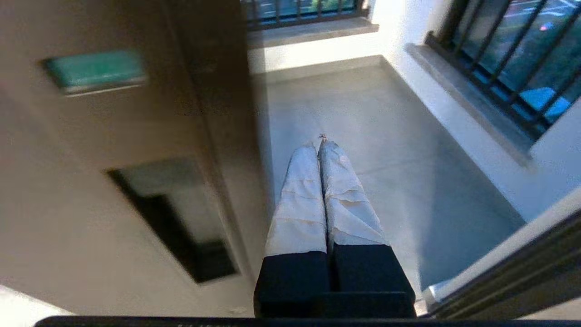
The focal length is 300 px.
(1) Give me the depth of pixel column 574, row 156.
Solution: 0.985 m
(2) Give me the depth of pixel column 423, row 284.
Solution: 1.099 m
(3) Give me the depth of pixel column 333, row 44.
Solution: 1.812 m
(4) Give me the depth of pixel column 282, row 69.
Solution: 1.835 m
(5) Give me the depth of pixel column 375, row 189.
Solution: 1.363 m
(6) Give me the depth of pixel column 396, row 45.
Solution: 1.799 m
